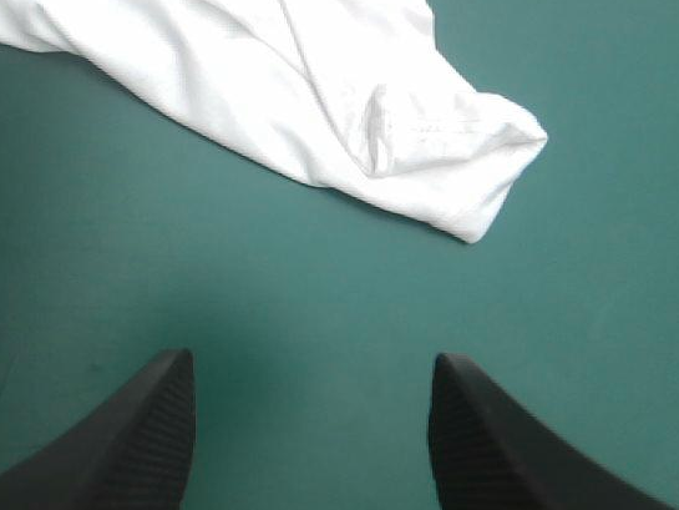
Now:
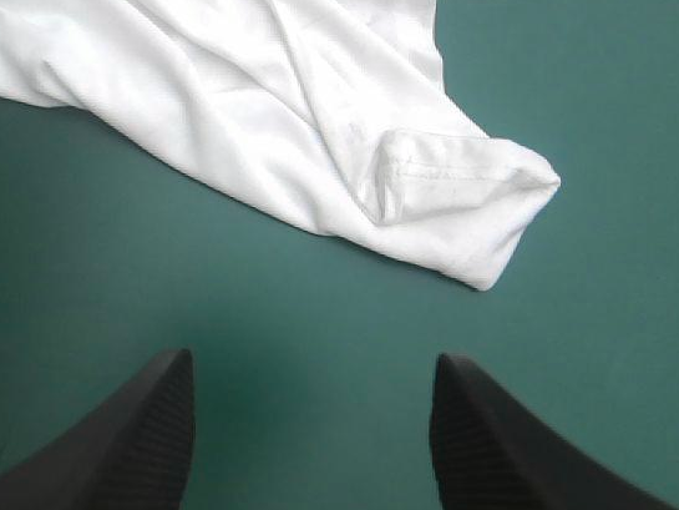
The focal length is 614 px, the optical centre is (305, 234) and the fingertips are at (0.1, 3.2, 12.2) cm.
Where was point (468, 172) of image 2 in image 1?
[458, 126]
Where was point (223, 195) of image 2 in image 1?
[216, 144]
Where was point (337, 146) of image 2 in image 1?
[329, 98]
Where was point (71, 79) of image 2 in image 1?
[65, 23]
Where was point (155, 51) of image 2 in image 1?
out of view
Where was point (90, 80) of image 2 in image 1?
[84, 25]
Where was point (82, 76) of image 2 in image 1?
[76, 21]
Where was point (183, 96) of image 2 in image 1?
[177, 44]
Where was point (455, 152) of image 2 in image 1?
[445, 106]
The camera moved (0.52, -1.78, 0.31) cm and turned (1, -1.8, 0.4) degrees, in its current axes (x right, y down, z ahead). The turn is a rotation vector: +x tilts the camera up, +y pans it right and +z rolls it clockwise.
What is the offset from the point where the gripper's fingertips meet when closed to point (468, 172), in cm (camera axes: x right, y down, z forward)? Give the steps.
Match in image 1: (458, 126)
Lens distortion: small
With the camera's turn undone = (458, 126) rotated by (-1, 1.8, -0.4) degrees = (477, 135)
Parallax in y = 135 - 172 = -37 px
Pixels from centre = 135 - 234 = -99 px
Depth = (focal length * move down - pixels from centre * move ahead) / parallax = (614 * (-1.78) - (-99) * 0.31) / (-37) = (-1092.92 - (-30.69)) / (-37) = -1062.23 / (-37) = 28.7 cm
Right of the camera = (x - centre x) * depth / focal length = (468 - 305) * 28.7 / 614 = 7.6 cm
Down from the camera = (y - centre y) * depth / focal length = (172 - 234) * 28.7 / 614 = -2.9 cm
From the fingertips = (right, down, depth) - fingertips = (7.6, -2.9, 28.7) - (0.1, 3.2, 12.2) = (7.5, -6.1, 16.5) cm
Is that point where the fingertips would close? no
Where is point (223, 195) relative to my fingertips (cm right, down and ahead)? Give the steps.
Match in image 1: (216, 144)
Lens distortion: small
With the camera's turn undone = (216, 144) rotated by (-1, 1.8, -0.4) degrees = (235, 156)
Parallax in y = 156 - 195 = -39 px
Pixels from centre = 156 - 234 = -78 px
Depth = (focal length * move down - pixels from centre * move ahead) / parallax = (614 * (-1.78) - (-78) * 0.31) / (-39) = (-1092.92 - (-24.18)) / (-39) = -1068.74 / (-39) = 27.4 cm
Right of the camera = (x - centre x) * depth / focal length = (223 - 305) * 27.4 / 614 = -3.7 cm
Down from the camera = (y - centre y) * depth / focal length = (195 - 234) * 27.4 / 614 = -1.7 cm
From the fingertips = (right, down, depth) - fingertips = (-3.7, -1.7, 27.4) - (0.1, 3.2, 12.2) = (-3.8, -4.9, 15.2) cm
Is that point where the fingertips would close? no
